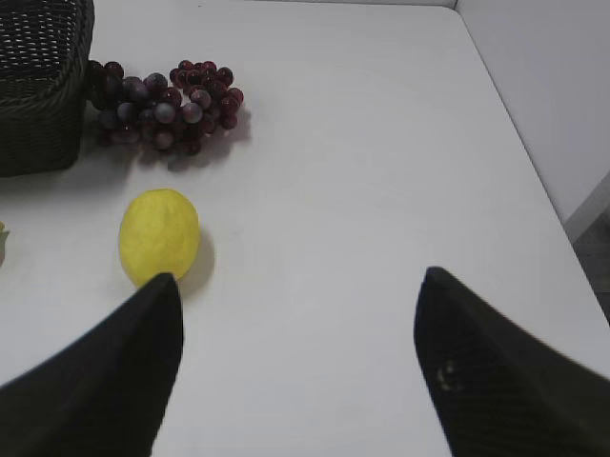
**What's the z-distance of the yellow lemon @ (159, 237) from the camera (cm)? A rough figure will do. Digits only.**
35

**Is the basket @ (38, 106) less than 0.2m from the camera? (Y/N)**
N.

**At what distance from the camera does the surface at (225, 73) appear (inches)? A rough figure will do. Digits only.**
19

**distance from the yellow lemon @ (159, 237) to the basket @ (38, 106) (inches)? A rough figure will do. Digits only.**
6

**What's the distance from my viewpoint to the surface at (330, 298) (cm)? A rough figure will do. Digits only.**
38

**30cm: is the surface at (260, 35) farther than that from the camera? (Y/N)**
Y.

